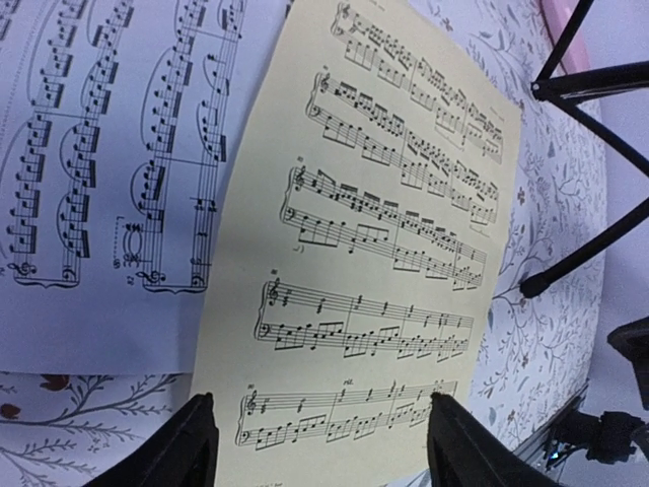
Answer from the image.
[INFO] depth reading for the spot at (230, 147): 5 inches
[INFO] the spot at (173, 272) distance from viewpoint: 4 inches
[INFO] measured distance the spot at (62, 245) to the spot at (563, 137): 20 inches
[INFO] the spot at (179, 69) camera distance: 4 inches
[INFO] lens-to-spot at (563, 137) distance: 14 inches
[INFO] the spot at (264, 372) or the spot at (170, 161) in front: the spot at (170, 161)
